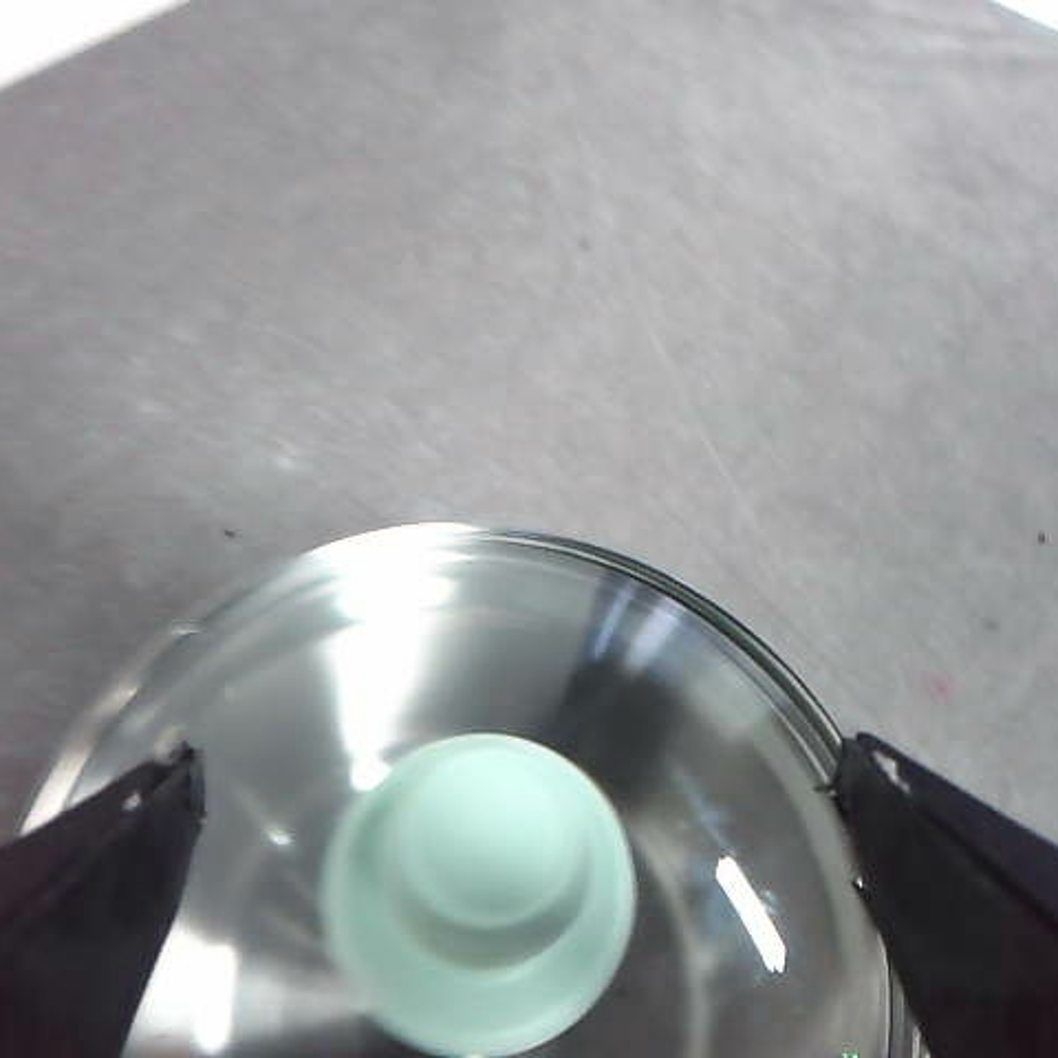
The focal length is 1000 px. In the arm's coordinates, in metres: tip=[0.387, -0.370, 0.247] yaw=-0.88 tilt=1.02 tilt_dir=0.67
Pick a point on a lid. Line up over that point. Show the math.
Lid: pixel (386, 644)
Where the gripper would land: (525, 843)
Gap right in the picture: about -0.027 m
Gap up in the picture: about 0.056 m
Picture right, in the arm's axes = (cos(yaw), sin(yaw)) = (cos(-0.88), sin(-0.88)) = (0.637, -0.771)
Picture up, in the arm's axes = (-sin(yaw), cos(yaw)) = (0.771, 0.637)
Move = gap right * picture right + gap up * picture up = -0.027 * (0.637, -0.771) + 0.056 * (0.771, 0.637) = (0.026, 0.056) m
Goal = tip + move = (0.387, -0.370) + (0.026, 0.056) = (0.413, -0.314) m
Distance to move = sqrt(0.026^2 + 0.056^2) = 0.062 m
Already lined up (within 0.02 m)? 0.062 >= 0.02, so no
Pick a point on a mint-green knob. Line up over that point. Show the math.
Mint-green knob: pixel (479, 871)
Where the gripper would land: (525, 843)
Gap right in the picture: about -0.006 m
Gap up in the picture: about -0.004 m
Picture right, in the arm's axes = (cos(yaw), sin(yaw)) = (cos(-0.88), sin(-0.88)) = (0.637, -0.771)
Picture up, in the arm's axes = (-sin(yaw), cos(yaw)) = (0.771, 0.637)
Move = gap right * picture right + gap up * picture up = -0.006 * (0.637, -0.771) + (-0.004) * (0.771, 0.637) = (-0.007, 0.002) m
Goal = tip + move = (0.387, -0.370) + (-0.007, 0.002) = (0.380, -0.368) m
Distance to move = sqrt((-0.007)^2 + 0.002^2) = 0.007 m
Already lined up (within 0.02 m)? 0.007 < 0.02, so yes
